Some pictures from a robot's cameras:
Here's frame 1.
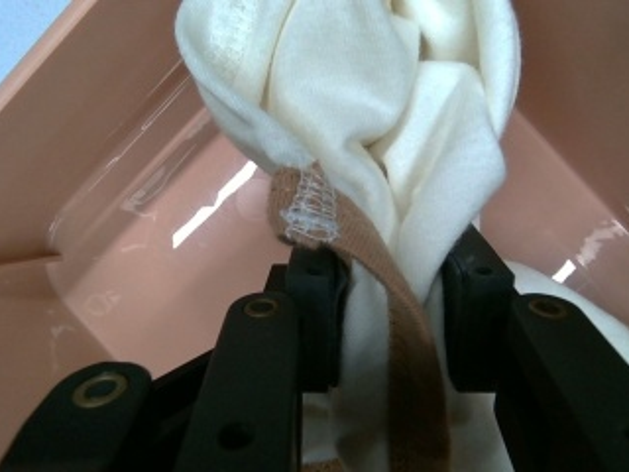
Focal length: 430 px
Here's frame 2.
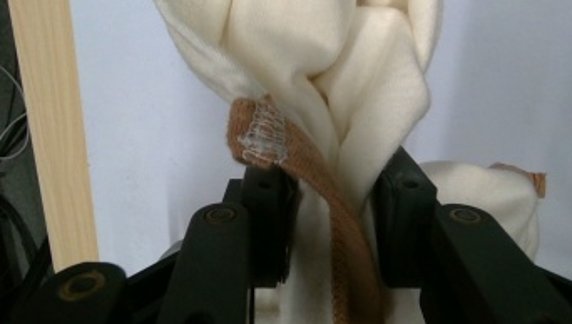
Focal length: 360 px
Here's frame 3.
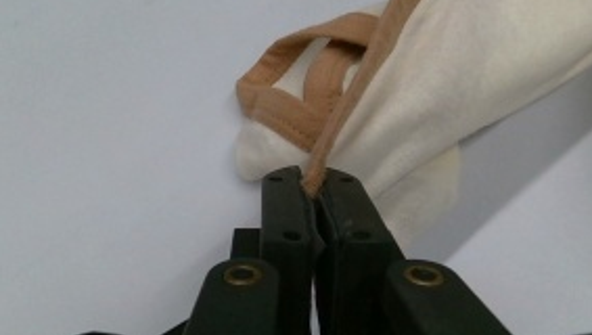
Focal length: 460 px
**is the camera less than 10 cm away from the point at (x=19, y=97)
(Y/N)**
N

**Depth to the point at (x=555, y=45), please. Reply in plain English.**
About 13.5 cm from the camera.

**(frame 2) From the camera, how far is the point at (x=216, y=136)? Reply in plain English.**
Depth: 35.9 cm.

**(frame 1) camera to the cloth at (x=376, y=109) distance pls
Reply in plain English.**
9.4 cm from the camera.

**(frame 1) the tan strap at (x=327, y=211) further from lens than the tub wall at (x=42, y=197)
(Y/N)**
N

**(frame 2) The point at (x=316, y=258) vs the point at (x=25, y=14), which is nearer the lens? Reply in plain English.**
Closer: the point at (x=316, y=258)

